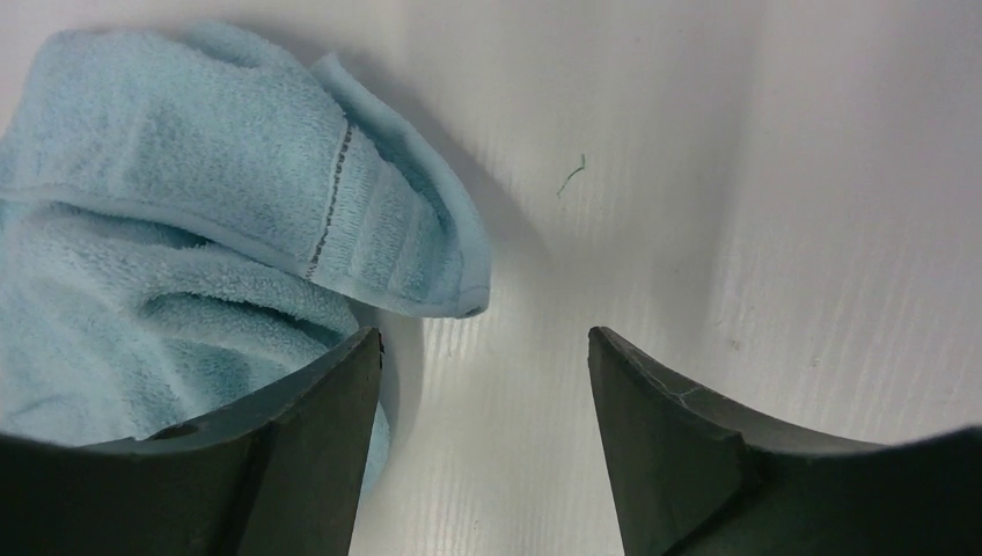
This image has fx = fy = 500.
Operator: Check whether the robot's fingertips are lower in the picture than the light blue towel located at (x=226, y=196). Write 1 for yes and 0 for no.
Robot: 1
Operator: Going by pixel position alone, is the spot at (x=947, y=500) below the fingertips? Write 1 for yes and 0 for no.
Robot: 1
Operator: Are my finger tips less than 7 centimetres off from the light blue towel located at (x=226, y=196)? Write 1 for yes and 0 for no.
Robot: 0
